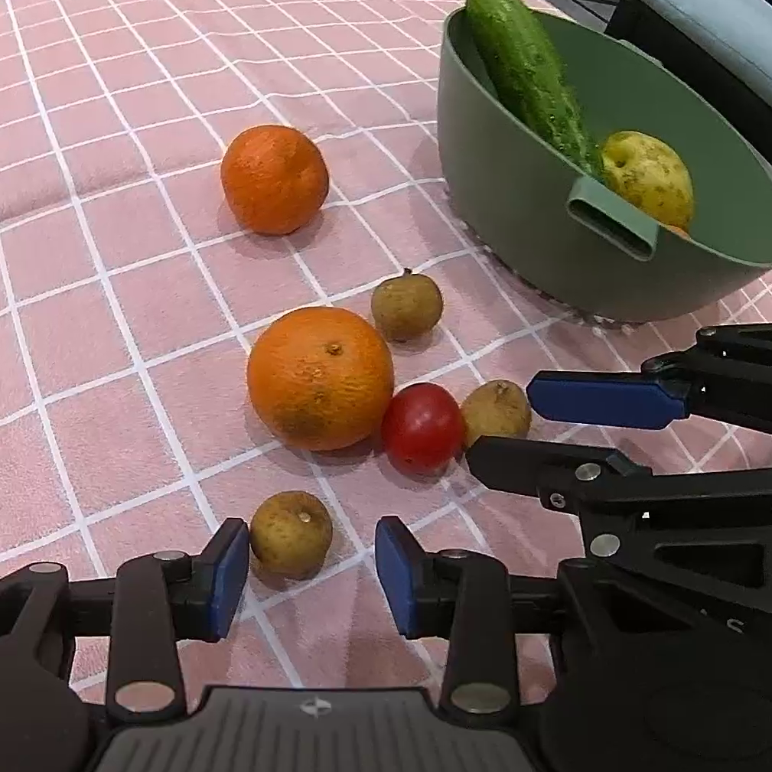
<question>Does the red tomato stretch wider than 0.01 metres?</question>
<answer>yes</answer>
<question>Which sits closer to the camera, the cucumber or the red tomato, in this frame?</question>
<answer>red tomato</answer>
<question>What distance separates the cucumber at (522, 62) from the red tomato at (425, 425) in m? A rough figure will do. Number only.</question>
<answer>0.18</answer>
